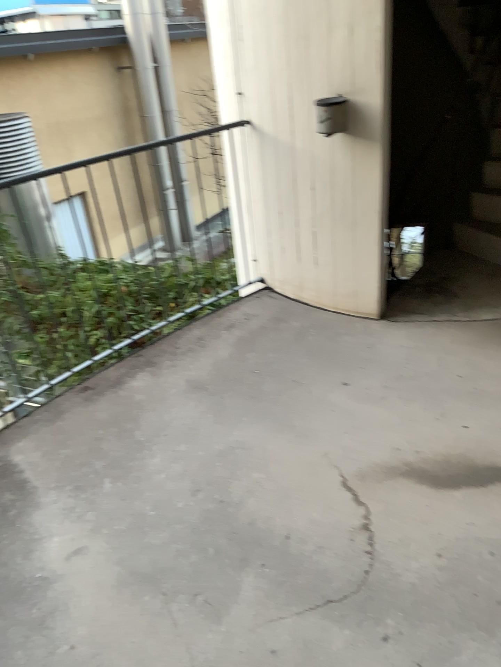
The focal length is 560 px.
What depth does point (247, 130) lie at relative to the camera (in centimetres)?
315

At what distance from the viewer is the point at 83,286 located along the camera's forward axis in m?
2.84

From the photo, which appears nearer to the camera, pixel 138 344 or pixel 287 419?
pixel 287 419

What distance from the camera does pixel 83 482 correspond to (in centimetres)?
213

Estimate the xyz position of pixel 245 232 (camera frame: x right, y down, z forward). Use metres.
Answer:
(-0.03, -0.59, 3.50)

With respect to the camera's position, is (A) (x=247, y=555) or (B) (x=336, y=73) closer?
(A) (x=247, y=555)

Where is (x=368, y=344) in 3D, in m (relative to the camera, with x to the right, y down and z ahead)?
(0.61, 0.09, 2.87)

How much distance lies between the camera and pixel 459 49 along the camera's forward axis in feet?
12.8

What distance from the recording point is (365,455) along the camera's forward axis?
2.13 metres

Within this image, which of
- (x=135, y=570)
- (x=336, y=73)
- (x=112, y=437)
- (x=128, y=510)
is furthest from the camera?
(x=336, y=73)

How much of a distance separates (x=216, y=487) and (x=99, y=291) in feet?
4.34

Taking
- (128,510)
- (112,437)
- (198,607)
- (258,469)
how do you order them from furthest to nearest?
(112,437), (258,469), (128,510), (198,607)

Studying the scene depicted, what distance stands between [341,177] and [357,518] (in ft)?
5.64

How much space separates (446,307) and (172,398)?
164 cm

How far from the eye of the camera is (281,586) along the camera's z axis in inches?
65.4

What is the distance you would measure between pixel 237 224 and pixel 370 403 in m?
1.56

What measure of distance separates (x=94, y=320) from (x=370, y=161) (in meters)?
1.61

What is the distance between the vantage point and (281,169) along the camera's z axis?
3.05m

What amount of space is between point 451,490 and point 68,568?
4.30 feet

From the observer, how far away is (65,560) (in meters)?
1.81

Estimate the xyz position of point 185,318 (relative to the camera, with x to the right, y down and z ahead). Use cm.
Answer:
(-38, -5, 327)

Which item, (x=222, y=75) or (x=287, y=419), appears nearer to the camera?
(x=287, y=419)

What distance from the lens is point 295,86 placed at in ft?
9.06
